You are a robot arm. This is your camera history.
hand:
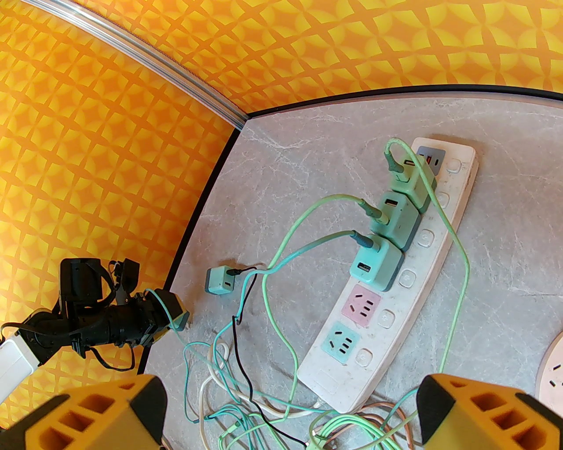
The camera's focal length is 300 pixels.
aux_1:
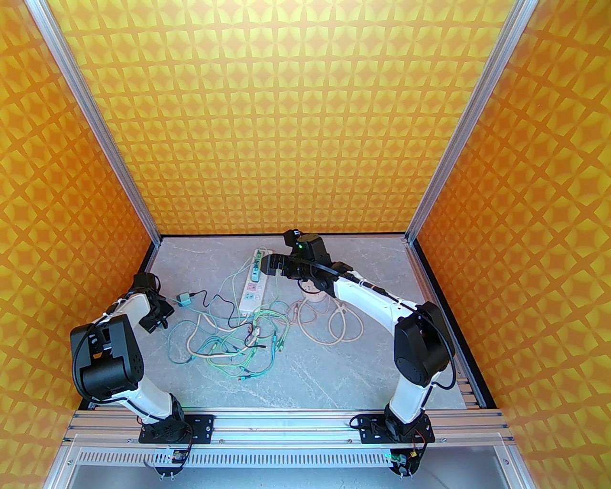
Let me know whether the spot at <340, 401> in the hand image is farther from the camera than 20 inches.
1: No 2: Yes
1
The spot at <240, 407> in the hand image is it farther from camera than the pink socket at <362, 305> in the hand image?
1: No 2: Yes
2
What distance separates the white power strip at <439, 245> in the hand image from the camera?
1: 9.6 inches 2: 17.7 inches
1
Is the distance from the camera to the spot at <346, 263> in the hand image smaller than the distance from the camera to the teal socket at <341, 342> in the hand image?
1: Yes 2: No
2
